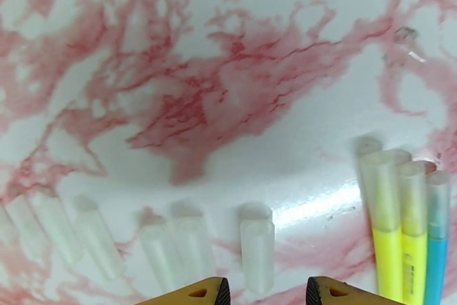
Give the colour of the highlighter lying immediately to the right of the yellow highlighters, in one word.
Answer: Blue
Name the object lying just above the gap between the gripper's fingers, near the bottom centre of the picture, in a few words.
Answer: a whitish translucent cap
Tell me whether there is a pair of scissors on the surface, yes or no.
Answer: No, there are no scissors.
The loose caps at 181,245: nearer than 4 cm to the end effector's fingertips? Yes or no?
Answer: no
